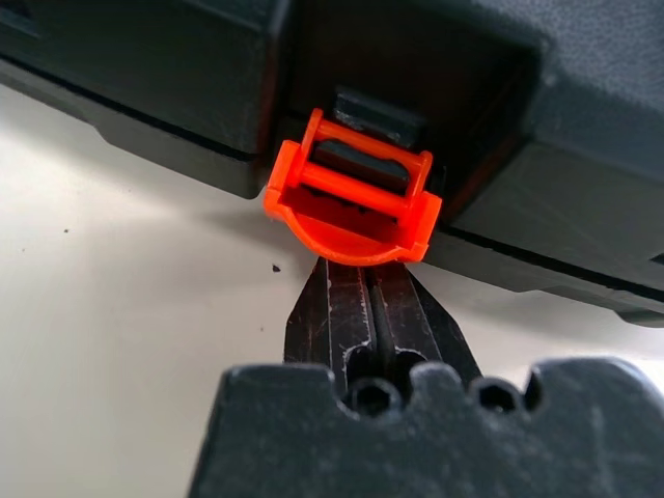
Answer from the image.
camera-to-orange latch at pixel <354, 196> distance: 6.9 cm
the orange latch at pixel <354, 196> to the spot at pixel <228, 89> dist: 2.5 cm
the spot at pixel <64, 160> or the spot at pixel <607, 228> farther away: the spot at pixel <64, 160>
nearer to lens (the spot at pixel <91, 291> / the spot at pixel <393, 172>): the spot at pixel <393, 172>
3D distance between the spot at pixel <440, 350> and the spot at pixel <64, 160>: 10.1 cm
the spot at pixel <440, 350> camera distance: 6.4 cm
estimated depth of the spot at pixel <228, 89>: 6.1 cm
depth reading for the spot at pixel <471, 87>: 6.1 cm
